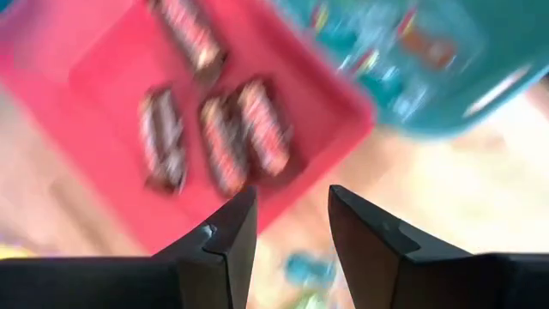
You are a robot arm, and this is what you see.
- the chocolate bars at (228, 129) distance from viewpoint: 23.7 cm
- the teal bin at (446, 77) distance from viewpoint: 23.3 cm
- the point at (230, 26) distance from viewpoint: 26.1 cm
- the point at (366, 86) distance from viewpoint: 23.9 cm
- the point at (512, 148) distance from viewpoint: 23.5 cm
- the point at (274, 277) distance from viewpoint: 25.2 cm
